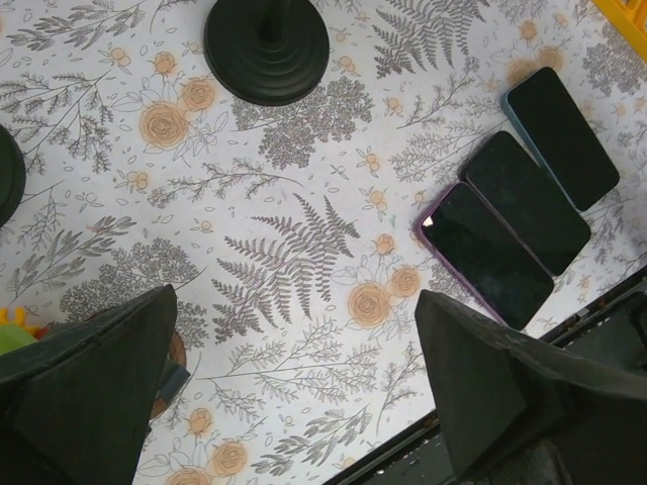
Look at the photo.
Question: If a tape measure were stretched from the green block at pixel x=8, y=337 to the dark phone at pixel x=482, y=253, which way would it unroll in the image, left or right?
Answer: Right.

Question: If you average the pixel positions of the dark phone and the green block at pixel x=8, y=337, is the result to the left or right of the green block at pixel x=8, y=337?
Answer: Right.

